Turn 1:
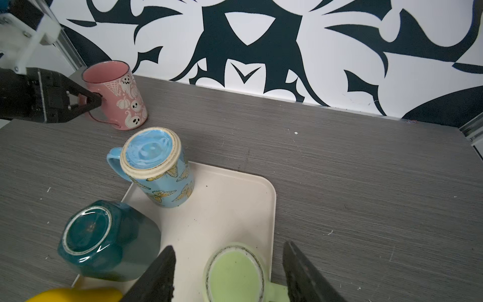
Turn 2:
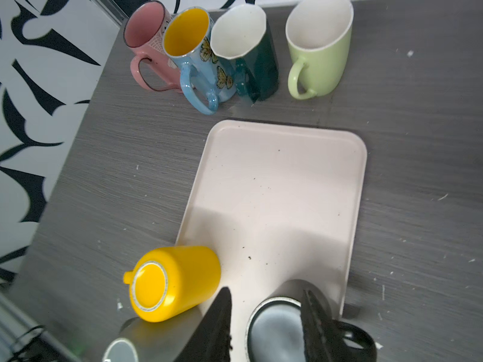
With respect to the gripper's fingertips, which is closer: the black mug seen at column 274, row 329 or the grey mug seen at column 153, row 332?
black mug

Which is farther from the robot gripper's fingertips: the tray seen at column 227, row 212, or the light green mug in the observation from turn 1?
tray

